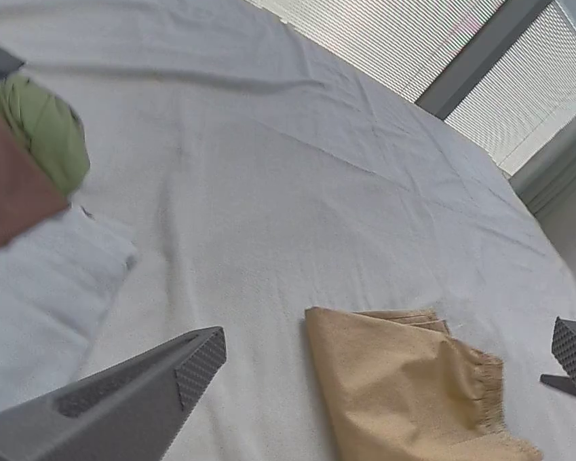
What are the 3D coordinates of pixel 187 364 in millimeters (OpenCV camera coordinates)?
(-25, 33, 88)

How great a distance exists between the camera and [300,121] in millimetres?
628

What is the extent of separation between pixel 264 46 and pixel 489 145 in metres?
1.289

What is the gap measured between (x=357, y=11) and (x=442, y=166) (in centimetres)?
67.5

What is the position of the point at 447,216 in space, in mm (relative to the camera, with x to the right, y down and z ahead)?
(346, -23, 721)

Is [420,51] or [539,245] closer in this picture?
[539,245]

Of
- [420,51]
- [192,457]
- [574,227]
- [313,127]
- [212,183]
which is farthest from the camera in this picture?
[574,227]

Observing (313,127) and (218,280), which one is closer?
(218,280)

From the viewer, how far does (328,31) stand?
45.50 inches

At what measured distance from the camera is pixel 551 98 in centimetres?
130.0

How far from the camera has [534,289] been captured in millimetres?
728

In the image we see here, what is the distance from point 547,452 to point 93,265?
0.588 m

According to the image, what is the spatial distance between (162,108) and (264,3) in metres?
0.878

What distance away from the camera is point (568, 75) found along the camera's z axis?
119.7cm

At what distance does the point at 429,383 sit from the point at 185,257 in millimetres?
290

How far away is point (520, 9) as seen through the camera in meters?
1.002

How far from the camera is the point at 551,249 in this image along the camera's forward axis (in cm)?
106.1

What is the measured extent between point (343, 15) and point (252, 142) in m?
0.911

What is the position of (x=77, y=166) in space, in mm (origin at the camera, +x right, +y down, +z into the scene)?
(-187, -48, 296)

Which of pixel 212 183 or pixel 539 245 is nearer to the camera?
pixel 212 183

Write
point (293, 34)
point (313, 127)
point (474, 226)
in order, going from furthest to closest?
point (293, 34) > point (474, 226) > point (313, 127)

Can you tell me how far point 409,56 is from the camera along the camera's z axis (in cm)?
125.0

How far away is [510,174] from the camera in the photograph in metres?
1.643
